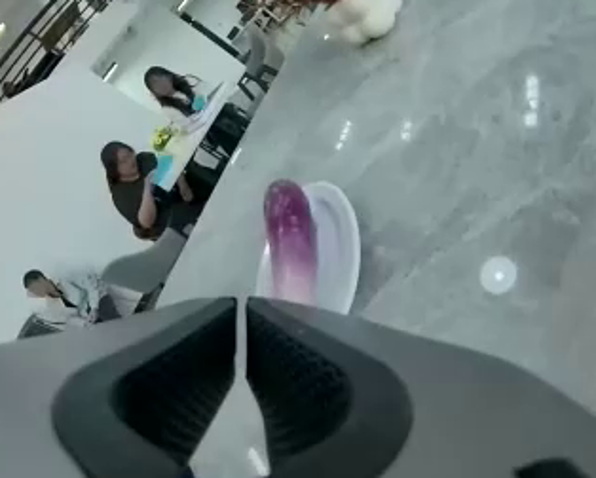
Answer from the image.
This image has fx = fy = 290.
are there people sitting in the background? yes, a few
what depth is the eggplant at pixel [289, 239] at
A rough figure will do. about 1 ft
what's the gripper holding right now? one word nothing
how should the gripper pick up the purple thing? gently, across its narrow middle
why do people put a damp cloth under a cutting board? It keeps the board from sliding around while you chop.
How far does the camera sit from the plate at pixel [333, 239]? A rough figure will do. about 1 ft
